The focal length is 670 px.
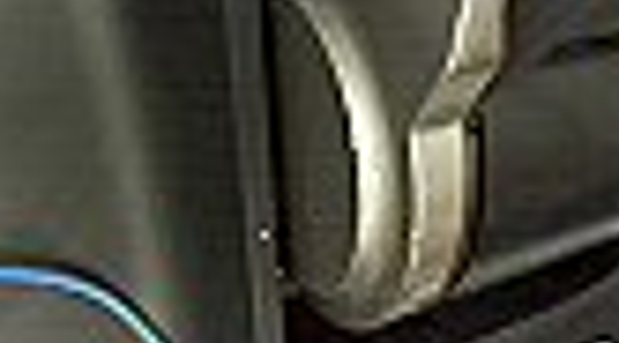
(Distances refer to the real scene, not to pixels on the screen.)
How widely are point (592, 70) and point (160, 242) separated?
146mm

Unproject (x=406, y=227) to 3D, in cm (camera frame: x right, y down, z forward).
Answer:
(2.5, 1.5, 17.2)

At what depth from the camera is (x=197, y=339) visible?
23.7 cm

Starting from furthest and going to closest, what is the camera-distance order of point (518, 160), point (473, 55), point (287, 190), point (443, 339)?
point (443, 339)
point (287, 190)
point (518, 160)
point (473, 55)

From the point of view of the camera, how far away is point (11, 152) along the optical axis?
8.11 inches

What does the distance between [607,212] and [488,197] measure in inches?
2.17

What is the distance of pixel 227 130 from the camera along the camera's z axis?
0.659 ft

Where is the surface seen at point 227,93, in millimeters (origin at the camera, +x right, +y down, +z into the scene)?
(-23, -22, 196)

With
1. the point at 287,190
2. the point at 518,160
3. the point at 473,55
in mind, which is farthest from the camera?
the point at 287,190

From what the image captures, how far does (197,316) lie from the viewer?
23.4cm

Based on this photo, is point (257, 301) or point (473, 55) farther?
point (257, 301)

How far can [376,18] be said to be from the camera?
0.538ft

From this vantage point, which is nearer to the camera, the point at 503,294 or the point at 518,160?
the point at 518,160

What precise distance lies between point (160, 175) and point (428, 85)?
105 mm

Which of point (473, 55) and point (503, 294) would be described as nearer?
point (473, 55)

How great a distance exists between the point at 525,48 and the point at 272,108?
0.083 metres

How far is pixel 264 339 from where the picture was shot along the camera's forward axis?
22.4 cm

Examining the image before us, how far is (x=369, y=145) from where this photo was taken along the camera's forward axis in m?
0.170

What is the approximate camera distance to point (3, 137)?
0.204 meters

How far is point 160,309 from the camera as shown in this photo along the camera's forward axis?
0.233 metres

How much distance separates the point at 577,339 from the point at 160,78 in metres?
0.259

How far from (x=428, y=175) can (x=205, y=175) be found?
3.10 inches

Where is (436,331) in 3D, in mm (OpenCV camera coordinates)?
(54, 68, 279)
